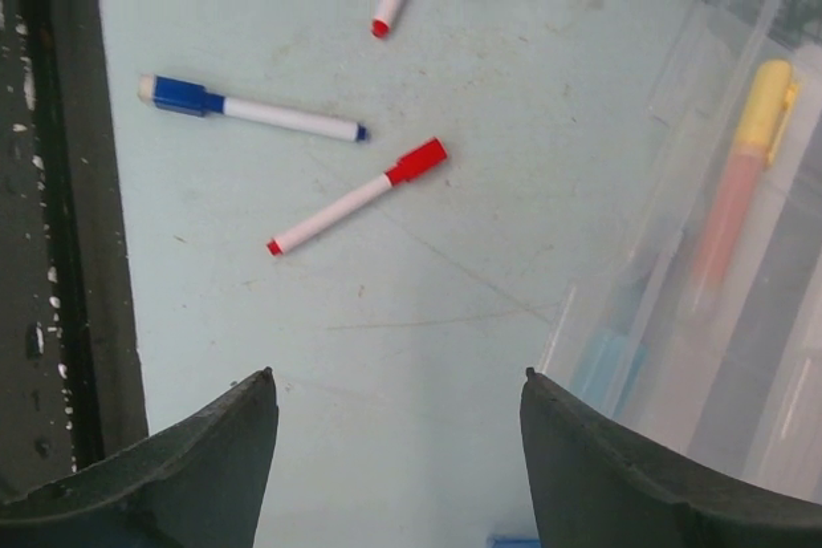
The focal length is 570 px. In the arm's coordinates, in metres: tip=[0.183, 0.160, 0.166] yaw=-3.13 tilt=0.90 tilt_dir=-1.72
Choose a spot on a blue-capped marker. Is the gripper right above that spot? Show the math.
Blue-capped marker: pixel (178, 96)
Where the gripper would land: (338, 348)
Error right in the picture ≈ -0.079 m
Error up in the picture ≈ 0.123 m
Picture right, in the arm's axes = (cos(yaw), sin(yaw)) = (cos(-3.13), sin(-3.13)) = (-1.000, -0.012)
Picture up, in the arm's axes = (-sin(yaw), cos(yaw)) = (0.012, -1.000)
Move = error right * picture right + error up * picture up = -0.079 * (-1.000, -0.012) + 0.123 * (0.012, -1.000) = (0.080, -0.122) m
Goal = tip + move = (0.183, 0.160) + (0.080, -0.122) = (0.263, 0.038) m
Distance to move = sqrt(0.080^2 + (-0.122)^2) = 0.146 m
Lined up (within 0.02 m)? 0.146 >= 0.02, so no
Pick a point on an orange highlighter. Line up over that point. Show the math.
Orange highlighter: pixel (772, 98)
Where the gripper would land: (338, 348)
Error right in the picture ≈ 0.178 m
Error up in the picture ≈ 0.112 m
Picture right, in the arm's axes = (cos(yaw), sin(yaw)) = (cos(-3.13), sin(-3.13)) = (-1.000, -0.012)
Picture up, in the arm's axes = (-sin(yaw), cos(yaw)) = (0.012, -1.000)
Move = error right * picture right + error up * picture up = 0.178 * (-1.000, -0.012) + 0.112 * (0.012, -1.000) = (-0.177, -0.114) m
Goal = tip + move = (0.183, 0.160) + (-0.177, -0.114) = (0.006, 0.046) m
Distance to move = sqrt((-0.177)^2 + (-0.114)^2) = 0.211 m
Lined up before the move (within 0.02 m)? 0.211 >= 0.02, so no
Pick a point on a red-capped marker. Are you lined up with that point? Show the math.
Red-capped marker: pixel (424, 158)
Where the gripper would land: (338, 348)
Error right in the picture ≈ 0.044 m
Error up in the picture ≈ 0.099 m
Picture right, in the arm's axes = (cos(yaw), sin(yaw)) = (cos(-3.13), sin(-3.13)) = (-1.000, -0.012)
Picture up, in the arm's axes = (-sin(yaw), cos(yaw)) = (0.012, -1.000)
Move = error right * picture right + error up * picture up = 0.044 * (-1.000, -0.012) + 0.099 * (0.012, -1.000) = (-0.043, -0.100) m
Goal = tip + move = (0.183, 0.160) + (-0.043, -0.100) = (0.140, 0.060) m
Distance to move = sqrt((-0.043)^2 + (-0.100)^2) = 0.109 m
Lined up (within 0.02 m)? 0.109 >= 0.02, so no
